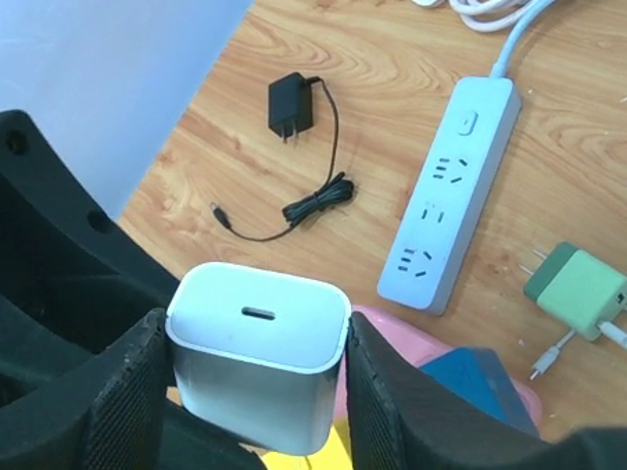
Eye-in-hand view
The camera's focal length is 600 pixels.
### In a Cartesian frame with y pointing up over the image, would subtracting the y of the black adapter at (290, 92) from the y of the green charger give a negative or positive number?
Negative

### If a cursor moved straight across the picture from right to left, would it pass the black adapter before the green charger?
No

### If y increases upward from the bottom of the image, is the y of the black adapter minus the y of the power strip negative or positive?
Positive

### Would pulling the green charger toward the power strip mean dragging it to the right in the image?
No

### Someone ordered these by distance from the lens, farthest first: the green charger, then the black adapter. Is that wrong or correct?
Wrong

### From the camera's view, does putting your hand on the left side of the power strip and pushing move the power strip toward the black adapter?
No

